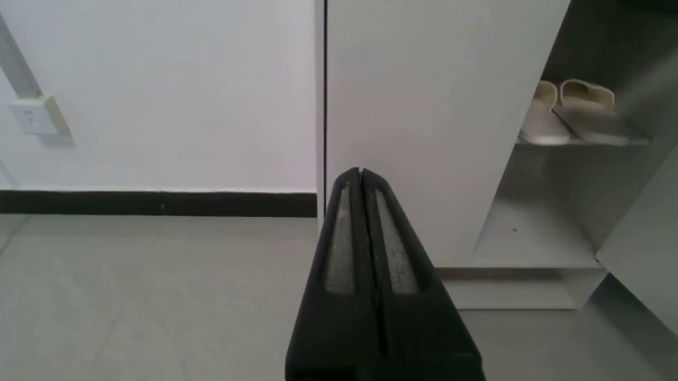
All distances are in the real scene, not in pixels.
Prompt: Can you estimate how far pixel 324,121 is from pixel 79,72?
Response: 18.4 in

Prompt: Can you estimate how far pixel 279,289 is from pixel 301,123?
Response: 11.5 in

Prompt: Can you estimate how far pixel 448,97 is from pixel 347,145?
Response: 4.4 in

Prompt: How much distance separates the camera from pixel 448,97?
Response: 14.5 in

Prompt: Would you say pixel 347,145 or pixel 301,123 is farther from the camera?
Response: pixel 301,123

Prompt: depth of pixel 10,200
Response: 28.7 in

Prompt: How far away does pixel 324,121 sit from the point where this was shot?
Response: 14.7 in

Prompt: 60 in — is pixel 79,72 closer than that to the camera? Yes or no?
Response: yes

